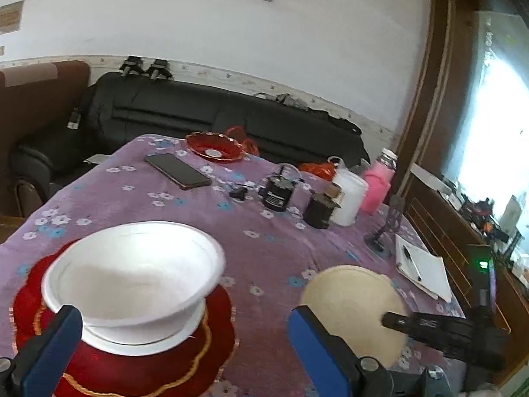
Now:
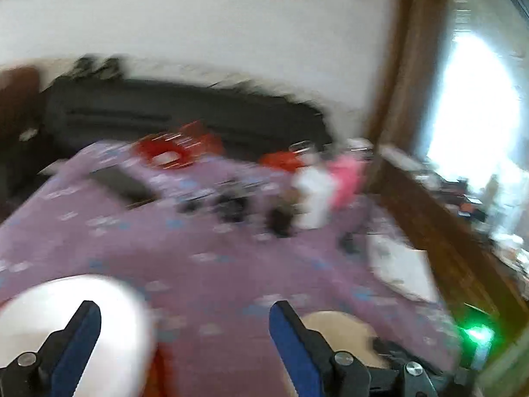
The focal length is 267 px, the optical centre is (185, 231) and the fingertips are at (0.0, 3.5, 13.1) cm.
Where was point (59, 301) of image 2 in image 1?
[136, 240]
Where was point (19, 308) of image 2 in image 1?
[92, 245]
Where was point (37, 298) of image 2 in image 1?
[113, 237]
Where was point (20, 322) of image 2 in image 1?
[92, 257]
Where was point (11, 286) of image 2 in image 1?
[76, 233]
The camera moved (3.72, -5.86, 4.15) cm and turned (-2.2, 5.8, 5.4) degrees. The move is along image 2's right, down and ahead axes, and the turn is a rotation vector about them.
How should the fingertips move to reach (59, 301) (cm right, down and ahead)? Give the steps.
Match in image 1: (136, 240)
Lens distortion: too large to triangulate
Estimated depth ≈ 21.5 cm
Right of the camera ≈ -11.3 cm
Down from the camera ≈ 6.3 cm
Offset = (right, down, depth) − fingertips = (-11.3, 6.3, 21.5) − (0.0, 3.5, 13.1) = (-11.3, 2.8, 8.4) cm
Is that point where the fingertips would close? no
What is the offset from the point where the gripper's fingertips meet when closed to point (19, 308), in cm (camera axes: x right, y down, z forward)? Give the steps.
Match in image 1: (92, 245)
Lens distortion: too large to triangulate
Estimated depth ≈ 20.4 cm
Right of the camera ≈ -15.3 cm
Down from the camera ≈ 7.1 cm
Offset = (right, down, depth) − fingertips = (-15.3, 7.1, 20.4) − (0.0, 3.5, 13.1) = (-15.3, 3.6, 7.3) cm
Is that point where the fingertips would close? no
